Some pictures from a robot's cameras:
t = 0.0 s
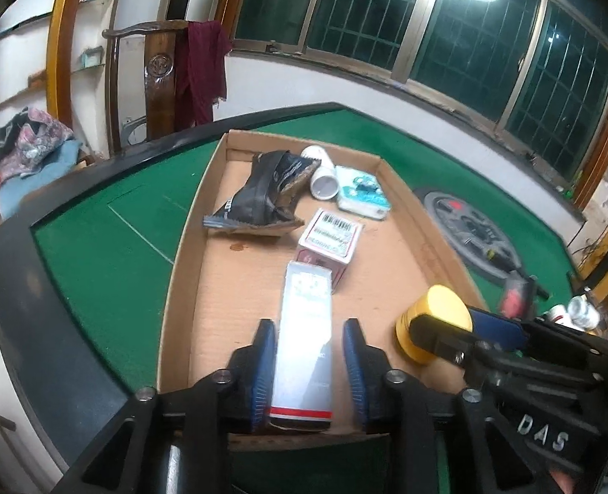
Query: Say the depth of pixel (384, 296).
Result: ~18.7 centimeters
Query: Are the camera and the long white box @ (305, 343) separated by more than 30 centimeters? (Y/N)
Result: N
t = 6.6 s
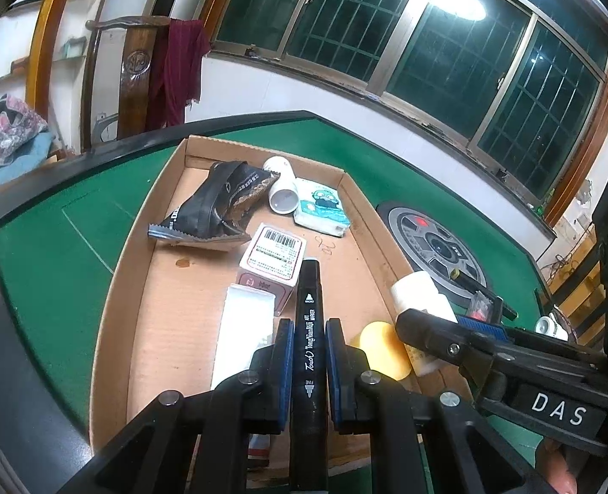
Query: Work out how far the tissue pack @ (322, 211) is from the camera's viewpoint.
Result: ~24.9 centimeters
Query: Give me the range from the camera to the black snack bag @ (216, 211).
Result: ~16.1 centimeters
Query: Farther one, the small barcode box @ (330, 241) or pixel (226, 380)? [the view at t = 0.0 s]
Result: the small barcode box @ (330, 241)
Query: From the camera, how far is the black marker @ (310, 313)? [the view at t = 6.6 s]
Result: ~12.1 centimeters
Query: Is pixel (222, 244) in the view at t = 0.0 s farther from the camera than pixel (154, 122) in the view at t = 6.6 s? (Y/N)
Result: N
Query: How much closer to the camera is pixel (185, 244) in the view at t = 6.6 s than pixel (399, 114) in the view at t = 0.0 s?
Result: 101.9 centimeters
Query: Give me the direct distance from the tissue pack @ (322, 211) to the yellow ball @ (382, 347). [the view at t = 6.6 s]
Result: ~14.8 centimeters
